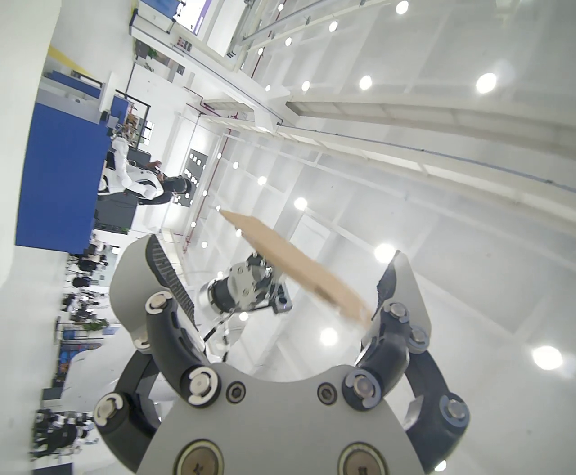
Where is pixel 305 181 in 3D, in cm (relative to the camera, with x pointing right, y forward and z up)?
(71.7, 620.3, 179.9)

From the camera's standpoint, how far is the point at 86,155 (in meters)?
0.829

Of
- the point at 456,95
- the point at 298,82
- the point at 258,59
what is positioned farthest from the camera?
the point at 258,59

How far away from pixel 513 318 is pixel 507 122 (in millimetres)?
2976

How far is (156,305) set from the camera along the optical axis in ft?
0.261

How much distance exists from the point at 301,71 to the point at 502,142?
5.011m

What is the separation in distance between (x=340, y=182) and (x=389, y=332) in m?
5.862

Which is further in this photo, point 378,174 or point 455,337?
point 378,174

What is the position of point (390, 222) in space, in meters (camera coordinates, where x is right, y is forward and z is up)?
(2.478, 4.797, 0.463)

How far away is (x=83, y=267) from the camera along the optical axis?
18.552ft

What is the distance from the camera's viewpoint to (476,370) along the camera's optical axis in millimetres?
3184

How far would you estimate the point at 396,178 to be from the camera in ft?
15.532

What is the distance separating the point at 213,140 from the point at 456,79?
758.3 cm

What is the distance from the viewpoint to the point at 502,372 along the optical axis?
9.533 feet

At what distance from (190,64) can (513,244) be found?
25.752 ft

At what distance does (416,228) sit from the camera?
14.726 ft

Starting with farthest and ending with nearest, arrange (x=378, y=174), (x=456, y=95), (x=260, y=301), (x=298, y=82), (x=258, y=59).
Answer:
(x=258, y=59) → (x=298, y=82) → (x=378, y=174) → (x=456, y=95) → (x=260, y=301)

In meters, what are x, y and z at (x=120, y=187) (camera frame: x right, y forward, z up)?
(-1.497, 1.958, 0.527)

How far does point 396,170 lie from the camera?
4586mm

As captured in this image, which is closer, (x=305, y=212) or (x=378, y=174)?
(x=378, y=174)

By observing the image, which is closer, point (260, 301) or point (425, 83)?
point (260, 301)

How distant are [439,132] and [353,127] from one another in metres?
1.896

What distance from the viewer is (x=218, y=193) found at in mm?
8225
